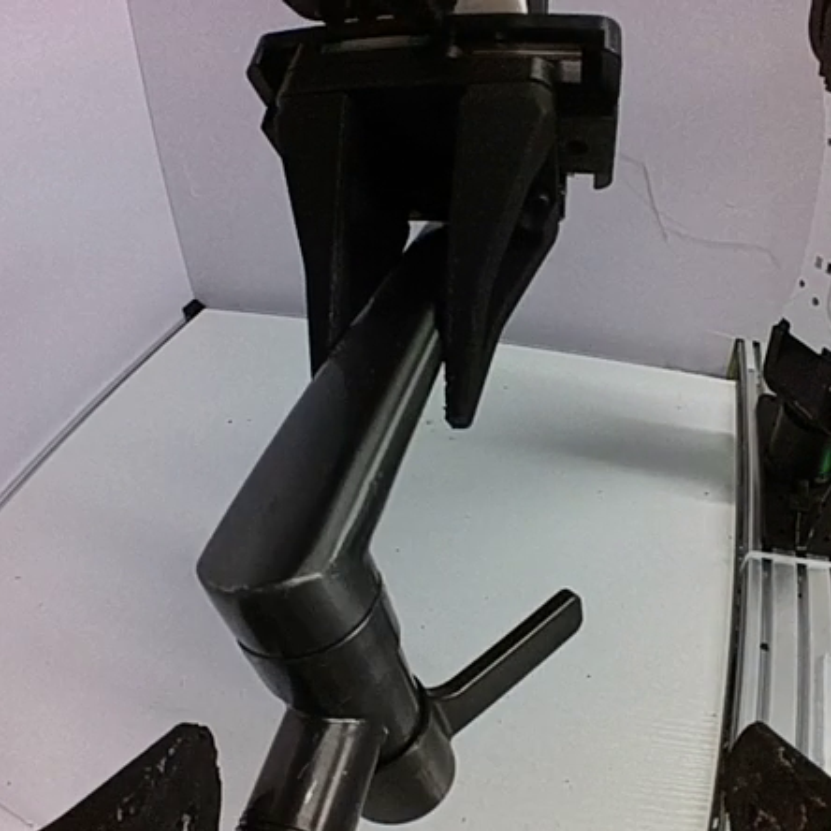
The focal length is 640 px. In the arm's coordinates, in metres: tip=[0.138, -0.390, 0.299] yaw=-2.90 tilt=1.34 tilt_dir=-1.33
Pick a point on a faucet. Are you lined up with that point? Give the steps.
Faucet: at (345, 506)
Spot straight below the gripper: below the image
Offset right in the image ≈ -0.020 m
Offset up in the image ≈ 0.029 m
Image right, in the arm's axes = (cos(yaw), sin(yaw)) = (cos(-2.90), sin(-2.90)) = (-0.971, -0.239)
Image up, in the arm's axes = (-sin(yaw), cos(yaw)) = (0.239, -0.971)
Move = offset right * image right + offset up * image up = -0.020 * (-0.971, -0.239) + 0.029 * (0.239, -0.971) = (0.026, -0.023) m
Target = tip + move = (0.138, -0.390) + (0.026, -0.023) = (0.164, -0.413) m
Distance to move = sqrt(0.026^2 + (-0.023)^2) = 0.035 m
Lined up (within 0.02 m)? 0.035 >= 0.02, so no
